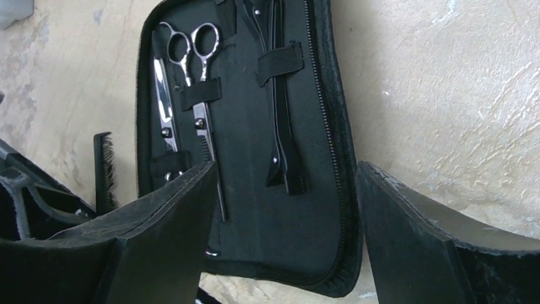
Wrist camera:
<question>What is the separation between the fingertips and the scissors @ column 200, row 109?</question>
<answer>13.7 centimeters</answer>
